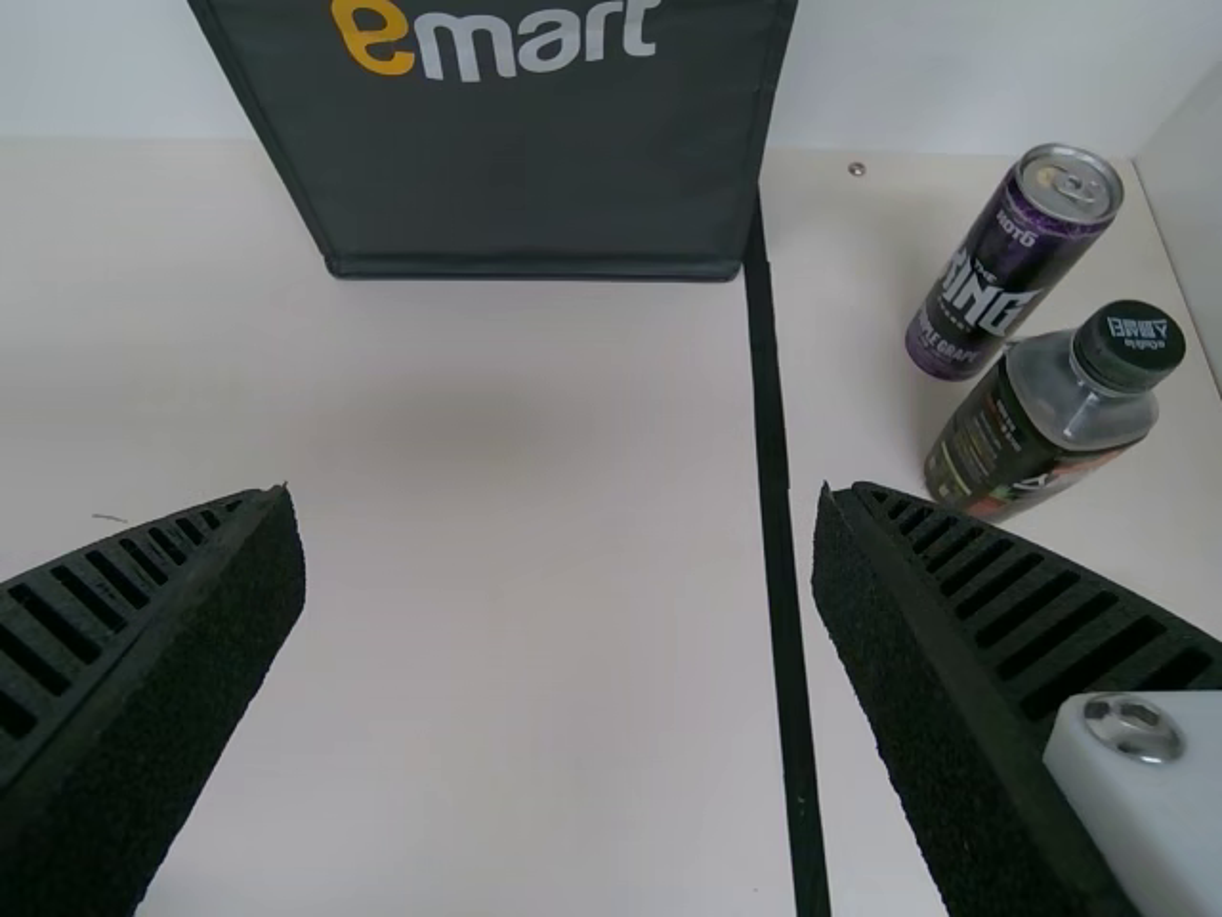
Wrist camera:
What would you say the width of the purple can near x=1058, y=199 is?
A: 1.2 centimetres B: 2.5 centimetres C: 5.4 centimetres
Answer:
C
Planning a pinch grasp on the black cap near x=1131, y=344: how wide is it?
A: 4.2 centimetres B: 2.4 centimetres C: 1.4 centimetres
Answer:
A
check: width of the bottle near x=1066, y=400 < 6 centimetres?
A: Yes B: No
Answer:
B
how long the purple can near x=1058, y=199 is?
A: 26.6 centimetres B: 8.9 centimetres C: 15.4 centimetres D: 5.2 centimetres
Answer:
C
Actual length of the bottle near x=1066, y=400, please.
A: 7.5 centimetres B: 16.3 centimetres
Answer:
B
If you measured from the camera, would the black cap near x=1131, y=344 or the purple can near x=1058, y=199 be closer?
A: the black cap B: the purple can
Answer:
A
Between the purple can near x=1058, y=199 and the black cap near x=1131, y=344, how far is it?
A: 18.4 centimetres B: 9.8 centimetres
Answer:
B
